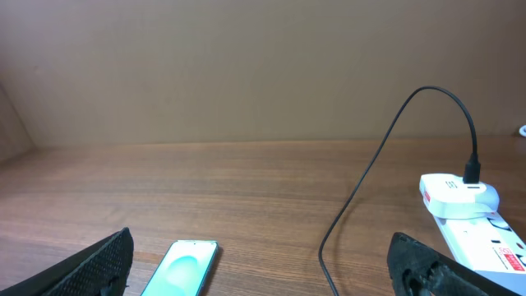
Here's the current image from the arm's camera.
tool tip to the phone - 261 mm.
